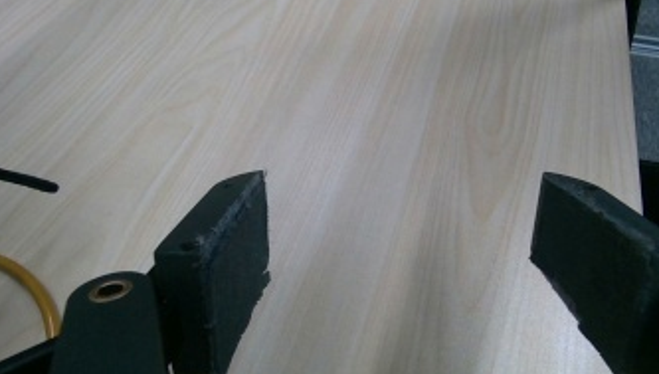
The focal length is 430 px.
* **the spot at pixel (638, 72) z distance from camera:** 108.0 cm
* **the spot at pixel (614, 2) z distance from camera:** 27.0 cm
* **the spot at pixel (438, 139) z distance from camera:** 22.2 cm
* **the spot at pixel (220, 72) z distance from camera:** 27.0 cm
* **the spot at pixel (406, 238) z distance from camera:** 19.2 cm
